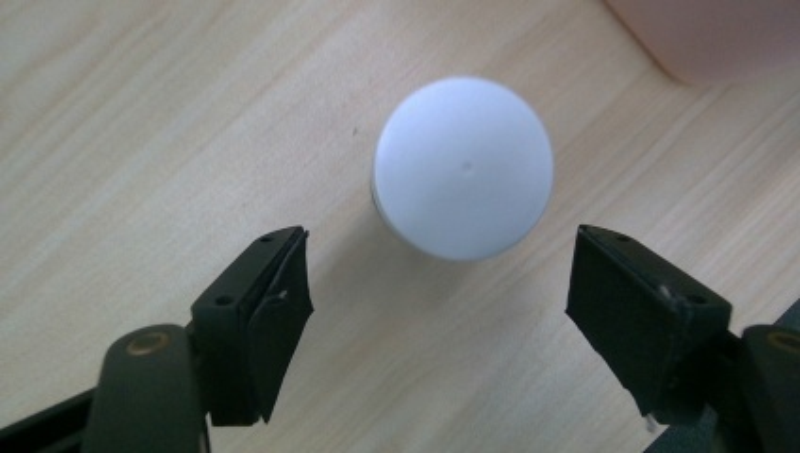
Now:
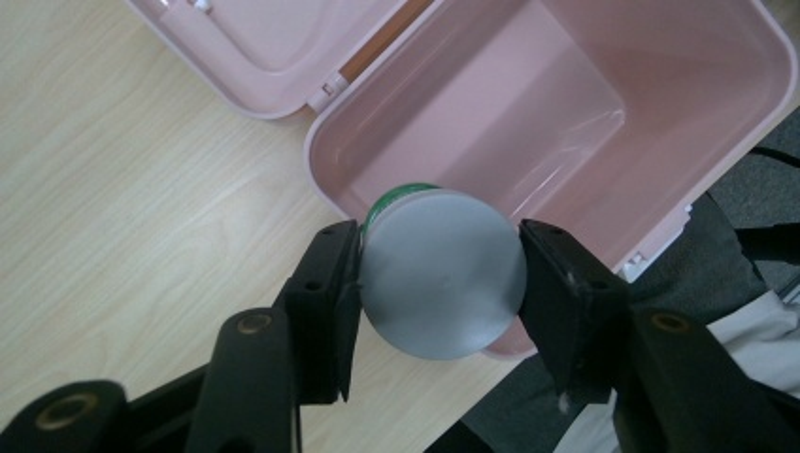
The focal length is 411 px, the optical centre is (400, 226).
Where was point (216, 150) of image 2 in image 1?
out of view
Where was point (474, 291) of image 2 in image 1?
moved
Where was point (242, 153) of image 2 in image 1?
out of view
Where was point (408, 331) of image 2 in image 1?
moved
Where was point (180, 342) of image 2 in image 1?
[62, 196]
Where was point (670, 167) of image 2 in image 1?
out of view
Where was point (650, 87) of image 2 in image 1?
out of view
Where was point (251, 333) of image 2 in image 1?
on the gripper
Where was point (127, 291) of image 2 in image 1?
out of view
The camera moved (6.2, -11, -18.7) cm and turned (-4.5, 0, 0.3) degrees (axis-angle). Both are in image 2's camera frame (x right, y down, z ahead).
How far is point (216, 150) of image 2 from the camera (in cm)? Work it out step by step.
In image 1: out of view, so can't triangulate
Depth by eye ≈ 30.1 cm
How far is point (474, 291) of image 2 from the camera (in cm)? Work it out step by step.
In image 1: it moved, so can't triangulate
Depth by eye ≈ 9.5 cm
